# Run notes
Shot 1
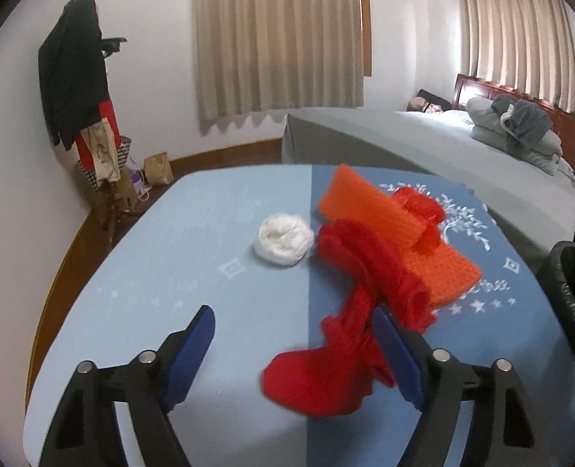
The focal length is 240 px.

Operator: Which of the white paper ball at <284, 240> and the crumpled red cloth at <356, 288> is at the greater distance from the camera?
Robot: the white paper ball
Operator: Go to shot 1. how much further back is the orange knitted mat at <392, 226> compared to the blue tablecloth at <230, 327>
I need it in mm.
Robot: About 32 mm further away.
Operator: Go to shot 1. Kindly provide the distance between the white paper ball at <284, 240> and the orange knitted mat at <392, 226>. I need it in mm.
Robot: It's about 105 mm.
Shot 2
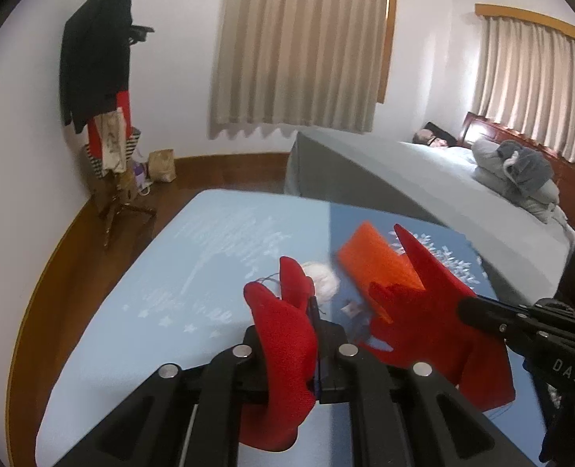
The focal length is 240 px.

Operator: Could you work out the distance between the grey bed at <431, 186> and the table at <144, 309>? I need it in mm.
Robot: About 1031 mm apart.
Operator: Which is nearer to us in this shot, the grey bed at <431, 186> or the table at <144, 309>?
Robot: The table is the nearer one.
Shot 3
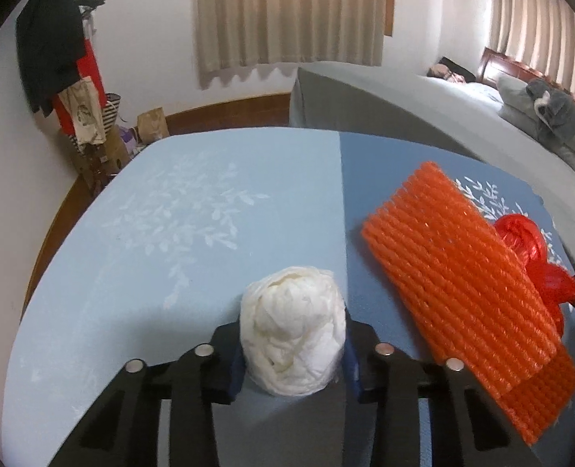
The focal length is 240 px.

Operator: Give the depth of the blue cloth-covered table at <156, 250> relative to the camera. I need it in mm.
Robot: It's roughly 159 mm from the lens.
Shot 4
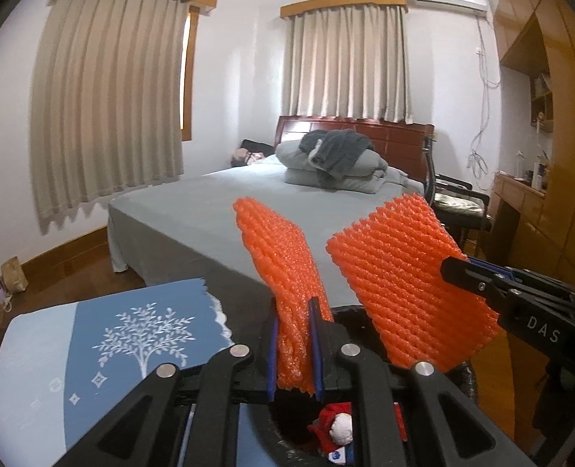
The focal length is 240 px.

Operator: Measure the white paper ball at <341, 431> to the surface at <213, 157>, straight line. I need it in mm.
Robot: About 2850 mm apart.
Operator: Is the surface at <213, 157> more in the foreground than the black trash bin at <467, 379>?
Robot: Nope.
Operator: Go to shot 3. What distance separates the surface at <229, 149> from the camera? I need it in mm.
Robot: It's 255 mm away.
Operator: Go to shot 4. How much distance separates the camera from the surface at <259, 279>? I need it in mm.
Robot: Maybe 647 mm.
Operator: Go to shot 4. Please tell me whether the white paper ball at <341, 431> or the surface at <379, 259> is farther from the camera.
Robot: The white paper ball at <341, 431> sits farther back.
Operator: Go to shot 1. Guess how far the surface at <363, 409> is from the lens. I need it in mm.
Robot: About 121 mm.
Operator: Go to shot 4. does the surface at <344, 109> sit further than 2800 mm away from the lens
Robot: Nope.
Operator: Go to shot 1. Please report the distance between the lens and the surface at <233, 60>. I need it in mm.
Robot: I'd say 1516 mm.
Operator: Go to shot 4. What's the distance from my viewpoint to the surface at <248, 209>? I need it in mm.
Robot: 156 mm.
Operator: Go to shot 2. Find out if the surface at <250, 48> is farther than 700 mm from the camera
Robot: Yep.
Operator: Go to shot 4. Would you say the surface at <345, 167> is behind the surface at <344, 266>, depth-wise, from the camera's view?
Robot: Yep.
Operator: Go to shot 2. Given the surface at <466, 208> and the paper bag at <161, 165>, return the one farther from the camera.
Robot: My answer is the paper bag at <161, 165>.
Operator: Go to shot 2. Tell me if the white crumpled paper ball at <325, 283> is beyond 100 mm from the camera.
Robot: Yep.
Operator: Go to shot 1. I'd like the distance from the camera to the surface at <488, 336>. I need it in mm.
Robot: Around 144 mm.
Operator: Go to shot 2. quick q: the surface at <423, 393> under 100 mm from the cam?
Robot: Yep.
